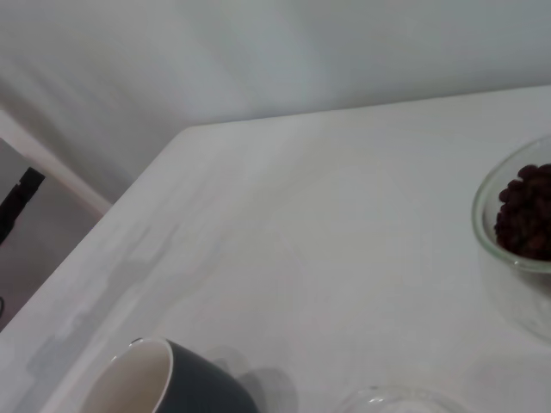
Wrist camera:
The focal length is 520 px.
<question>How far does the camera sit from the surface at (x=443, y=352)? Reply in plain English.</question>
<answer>Around 11.2 inches.</answer>
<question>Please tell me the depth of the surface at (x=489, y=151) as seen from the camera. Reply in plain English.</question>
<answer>Roughly 14.5 inches.</answer>
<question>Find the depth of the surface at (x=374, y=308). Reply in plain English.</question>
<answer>Close to 13.1 inches.</answer>
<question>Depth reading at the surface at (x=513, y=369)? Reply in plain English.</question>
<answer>About 10.0 inches.</answer>
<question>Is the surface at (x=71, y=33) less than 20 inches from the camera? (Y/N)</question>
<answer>N</answer>
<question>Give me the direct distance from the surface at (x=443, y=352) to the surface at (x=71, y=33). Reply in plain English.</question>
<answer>About 29.6 inches apart.</answer>
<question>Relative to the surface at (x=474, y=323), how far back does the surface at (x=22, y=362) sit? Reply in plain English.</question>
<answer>Just about 12.9 inches.</answer>
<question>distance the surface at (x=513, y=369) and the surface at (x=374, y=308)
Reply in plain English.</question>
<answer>About 3.8 inches apart.</answer>
